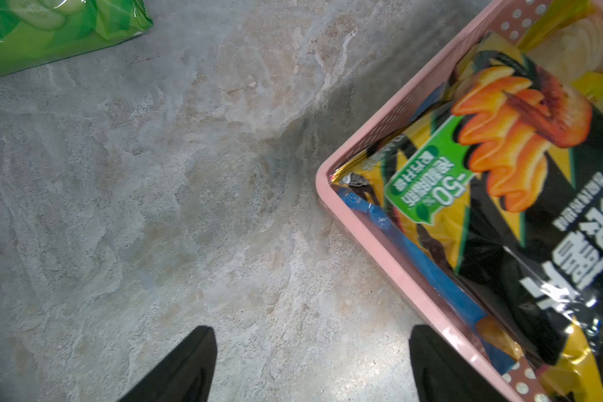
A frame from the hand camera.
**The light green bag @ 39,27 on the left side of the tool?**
Yes

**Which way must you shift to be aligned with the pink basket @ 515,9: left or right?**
I'm going with right.

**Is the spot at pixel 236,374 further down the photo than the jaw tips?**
Yes.

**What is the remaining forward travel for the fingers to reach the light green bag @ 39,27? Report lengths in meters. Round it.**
Looks like 0.19m.

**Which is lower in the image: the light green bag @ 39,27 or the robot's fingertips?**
The robot's fingertips are lower in the image.

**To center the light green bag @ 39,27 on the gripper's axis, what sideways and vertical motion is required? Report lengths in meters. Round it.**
Shift 0.24m left and 0.13m up.

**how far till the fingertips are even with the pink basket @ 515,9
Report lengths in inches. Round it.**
10in ahead.

